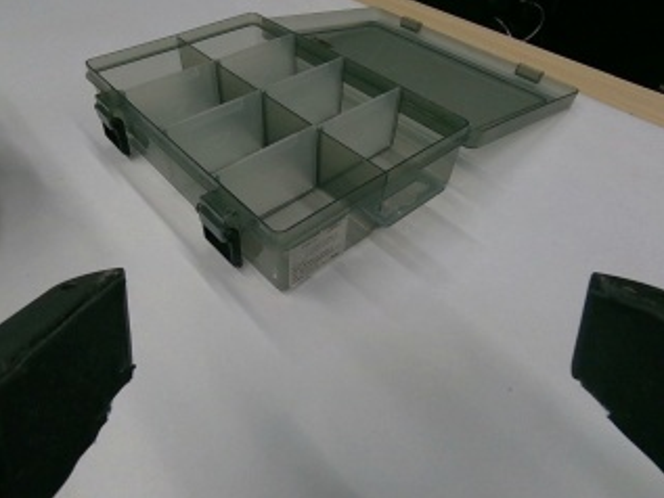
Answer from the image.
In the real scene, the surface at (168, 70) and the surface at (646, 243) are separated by 301 millimetres, point to point.
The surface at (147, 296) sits 208 millimetres from the camera.
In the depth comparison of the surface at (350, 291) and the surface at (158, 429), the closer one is the surface at (158, 429).
